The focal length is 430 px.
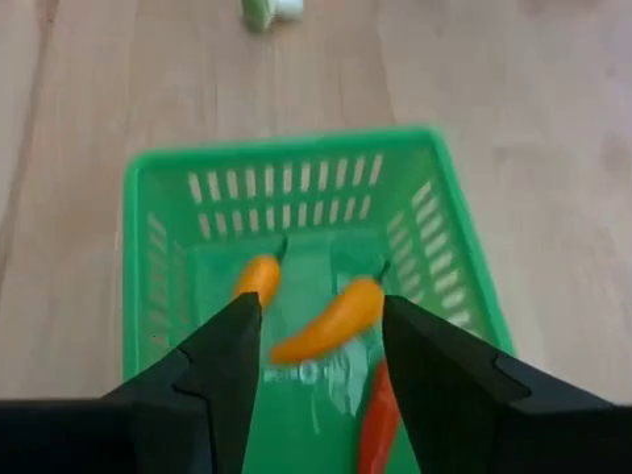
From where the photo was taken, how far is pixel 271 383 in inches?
6.69

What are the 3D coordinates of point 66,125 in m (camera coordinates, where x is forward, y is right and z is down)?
(0.208, -0.127, -0.057)

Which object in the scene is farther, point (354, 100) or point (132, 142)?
point (354, 100)

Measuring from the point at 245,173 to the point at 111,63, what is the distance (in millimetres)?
133

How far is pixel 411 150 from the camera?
0.161 m

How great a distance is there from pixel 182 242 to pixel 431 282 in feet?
0.328

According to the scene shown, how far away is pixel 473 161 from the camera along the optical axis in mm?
224

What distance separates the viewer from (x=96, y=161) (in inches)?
7.96

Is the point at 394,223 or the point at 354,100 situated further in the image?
the point at 354,100

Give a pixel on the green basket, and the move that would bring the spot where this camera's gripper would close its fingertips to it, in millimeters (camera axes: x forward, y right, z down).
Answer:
(295,263), offset (81, -12, -7)

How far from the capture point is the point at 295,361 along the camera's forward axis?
171mm

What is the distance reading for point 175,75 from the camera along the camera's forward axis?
22.8 cm

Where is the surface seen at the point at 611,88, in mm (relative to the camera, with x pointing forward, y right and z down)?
(253, 167, -84)

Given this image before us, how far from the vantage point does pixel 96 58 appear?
0.746 ft

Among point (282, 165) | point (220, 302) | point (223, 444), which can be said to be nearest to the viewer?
point (223, 444)

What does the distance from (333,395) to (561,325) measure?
0.106m

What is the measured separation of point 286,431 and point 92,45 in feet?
0.739

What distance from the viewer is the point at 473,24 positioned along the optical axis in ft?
0.866
